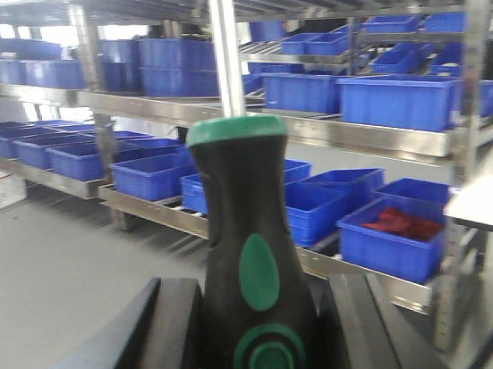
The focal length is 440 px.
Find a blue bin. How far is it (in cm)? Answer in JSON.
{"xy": [409, 259], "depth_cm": 150.0}
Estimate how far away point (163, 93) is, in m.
2.44
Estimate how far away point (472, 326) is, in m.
1.79
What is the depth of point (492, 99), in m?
1.77
